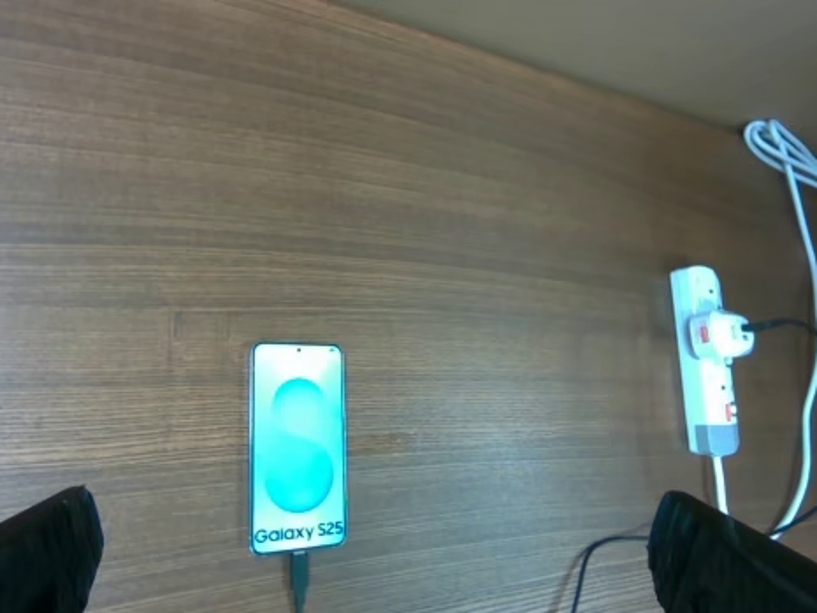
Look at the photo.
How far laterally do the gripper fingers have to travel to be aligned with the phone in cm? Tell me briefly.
Looks like 6.1 cm to the left.
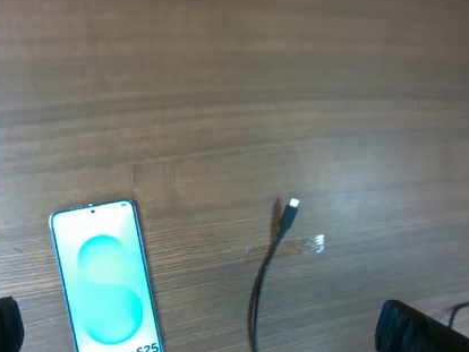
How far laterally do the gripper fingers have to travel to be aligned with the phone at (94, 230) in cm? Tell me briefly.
Looks like 9.2 cm to the left.
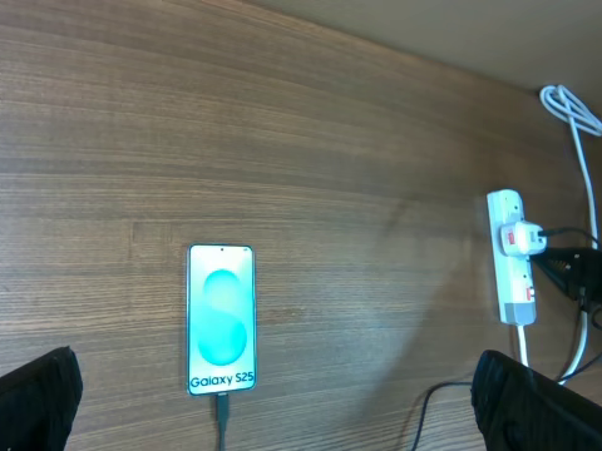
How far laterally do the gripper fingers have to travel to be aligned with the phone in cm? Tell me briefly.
Looks like 6.1 cm to the left.
